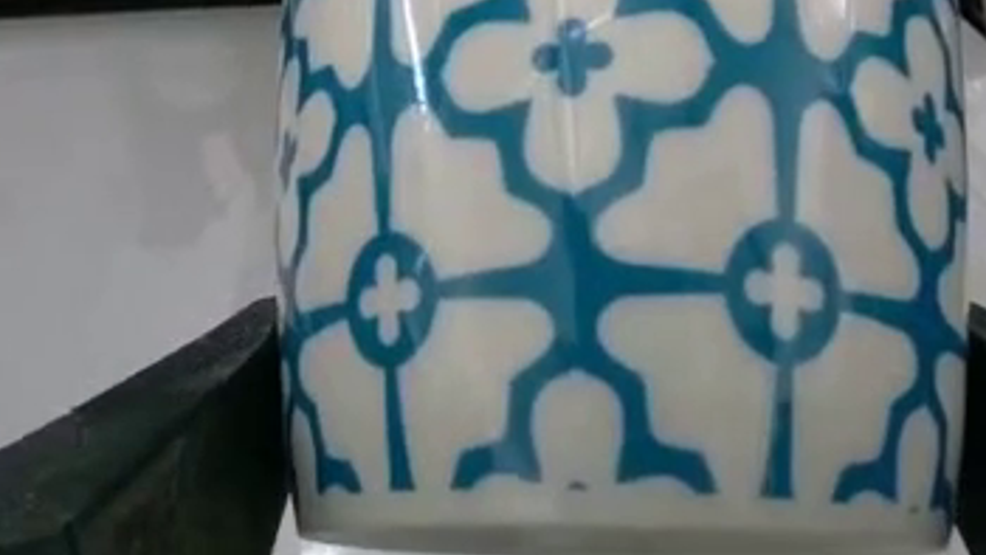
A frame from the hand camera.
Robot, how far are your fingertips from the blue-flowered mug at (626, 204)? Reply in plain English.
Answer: The distance from the fingertips to the blue-flowered mug at (626, 204) is 3.9 centimetres.
